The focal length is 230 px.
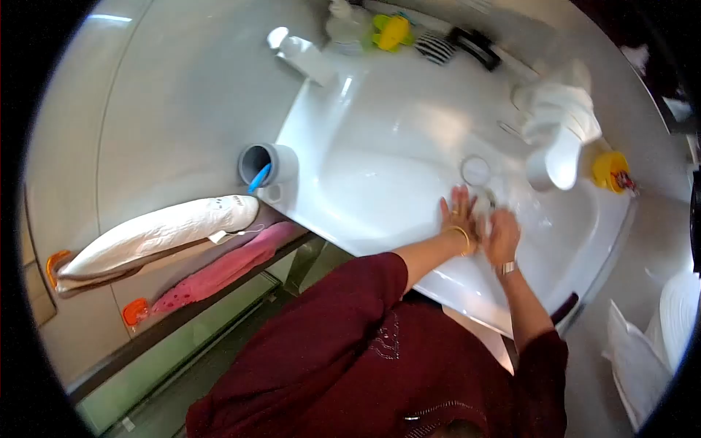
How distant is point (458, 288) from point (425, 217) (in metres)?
0.17

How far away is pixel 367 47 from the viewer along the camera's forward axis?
1.070 feet

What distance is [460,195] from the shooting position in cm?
49.3

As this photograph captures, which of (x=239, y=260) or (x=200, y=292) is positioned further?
(x=239, y=260)

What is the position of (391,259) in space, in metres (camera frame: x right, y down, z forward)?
(0.037, 0.051, 0.304)

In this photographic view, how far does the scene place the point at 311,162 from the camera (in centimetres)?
42.9

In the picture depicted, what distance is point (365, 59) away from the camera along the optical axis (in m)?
0.35

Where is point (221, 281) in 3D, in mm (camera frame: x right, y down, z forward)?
(-315, 133, 414)

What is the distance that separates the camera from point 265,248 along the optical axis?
1.820 feet

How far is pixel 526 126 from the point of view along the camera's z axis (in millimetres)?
200

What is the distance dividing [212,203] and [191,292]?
7.97 inches

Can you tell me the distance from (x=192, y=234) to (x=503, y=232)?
1.681 feet

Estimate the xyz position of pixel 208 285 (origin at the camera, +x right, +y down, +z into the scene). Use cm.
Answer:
(-32.2, 13.3, 37.3)

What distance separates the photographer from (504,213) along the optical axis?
1.223 ft

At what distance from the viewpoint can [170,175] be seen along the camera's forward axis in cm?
33.5

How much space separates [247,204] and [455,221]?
1.367ft

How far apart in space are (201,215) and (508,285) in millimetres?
521

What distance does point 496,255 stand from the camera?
1.236 feet

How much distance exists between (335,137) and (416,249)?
0.26 metres
